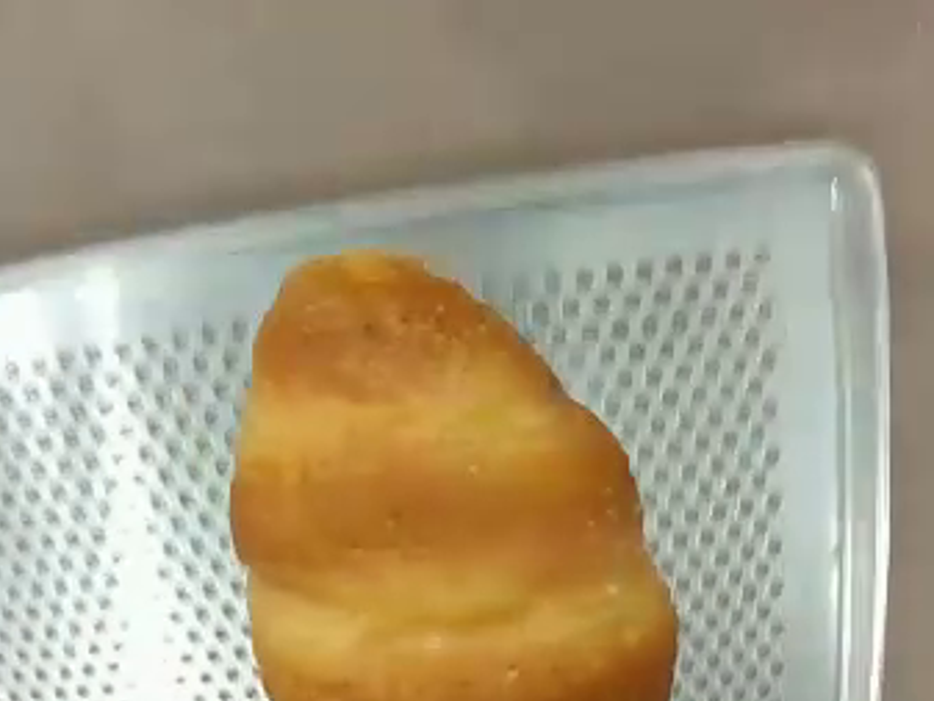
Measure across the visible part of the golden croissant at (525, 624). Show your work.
Physical span ≈ 4.5 cm
Endpoints: (264, 685), (669, 592)
Span in the image = √((669 - 264)² + (685 - 592)²) = 416 px
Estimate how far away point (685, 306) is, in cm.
25.8
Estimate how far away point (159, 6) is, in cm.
22.9
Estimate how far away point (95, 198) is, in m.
0.242
